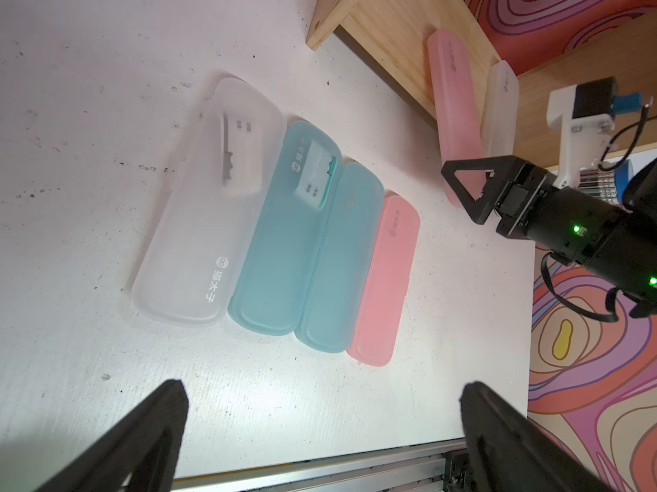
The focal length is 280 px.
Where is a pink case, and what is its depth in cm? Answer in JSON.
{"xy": [371, 347], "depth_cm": 35.1}
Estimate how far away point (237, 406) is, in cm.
26.4
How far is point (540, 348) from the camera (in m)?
0.714
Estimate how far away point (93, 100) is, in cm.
21.2
